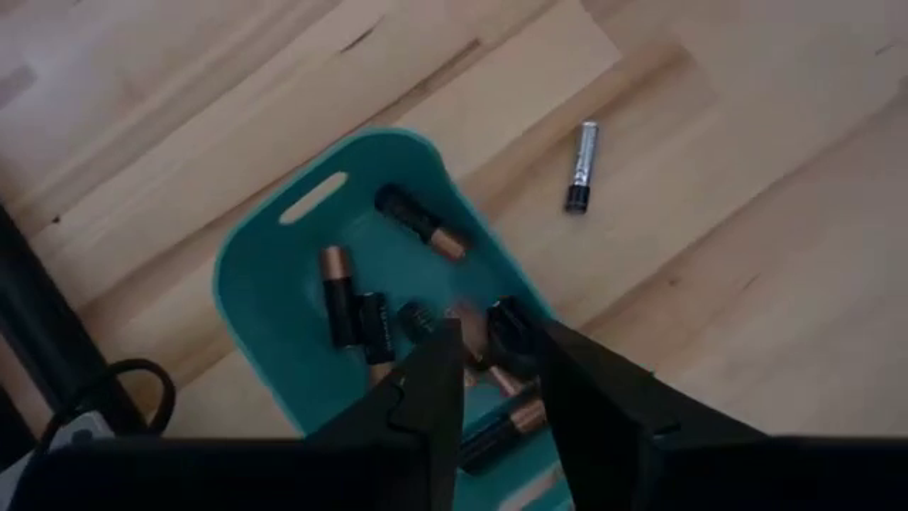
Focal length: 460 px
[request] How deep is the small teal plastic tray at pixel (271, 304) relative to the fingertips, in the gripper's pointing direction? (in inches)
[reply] About 3.3 in.
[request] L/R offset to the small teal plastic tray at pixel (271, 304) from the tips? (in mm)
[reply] Left: 91 mm.
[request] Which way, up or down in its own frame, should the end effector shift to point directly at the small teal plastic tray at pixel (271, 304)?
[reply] Down.
